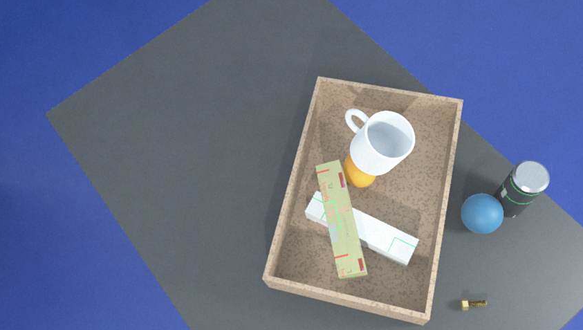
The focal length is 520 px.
Query: Give me the range from the camera to the mug near (382, 138). Give it in centimeters. Round it. Number only.
Result: 90
Query: From this vantage point, how far off is the ball near (482, 213)? Give it in centimeters. Round it. Number only.
Result: 83
Query: Is it pixel (185, 168) or the box near (341, 221) that's farther from the camera?
Result: pixel (185, 168)
Query: Pixel (332, 81) is it farther from camera than pixel (496, 140)? Answer yes or no.
Result: no
Query: What's farther from the viewpoint: pixel (329, 201) or pixel (357, 40)?
Result: pixel (357, 40)
